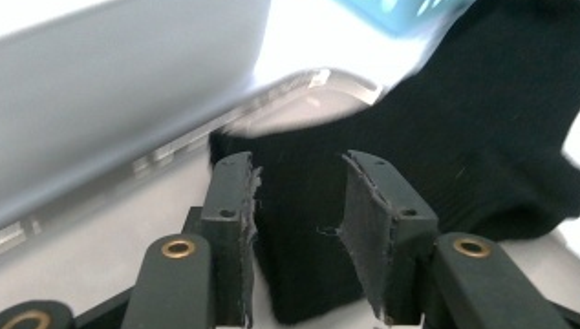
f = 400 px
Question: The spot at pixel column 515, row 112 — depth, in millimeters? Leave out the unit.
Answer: 209

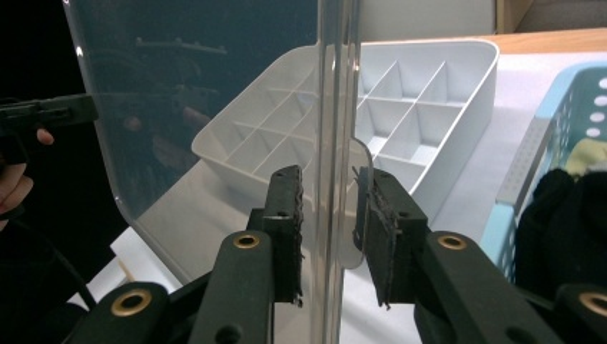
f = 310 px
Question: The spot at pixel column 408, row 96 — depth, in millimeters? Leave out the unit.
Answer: 410

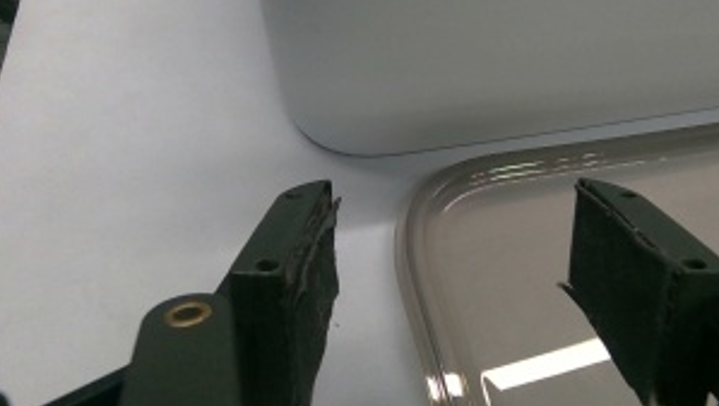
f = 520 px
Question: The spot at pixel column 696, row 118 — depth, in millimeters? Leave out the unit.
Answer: 190

